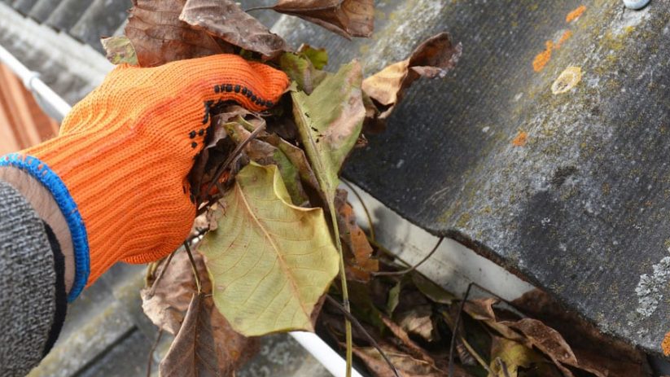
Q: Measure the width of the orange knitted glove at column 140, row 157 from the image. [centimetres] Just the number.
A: 10.2
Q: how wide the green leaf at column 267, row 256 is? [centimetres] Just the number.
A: 7.7
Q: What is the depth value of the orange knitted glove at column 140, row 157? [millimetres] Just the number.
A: 598
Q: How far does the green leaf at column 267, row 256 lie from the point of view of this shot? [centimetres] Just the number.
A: 55.4
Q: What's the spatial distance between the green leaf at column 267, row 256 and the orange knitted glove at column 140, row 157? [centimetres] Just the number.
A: 11.5
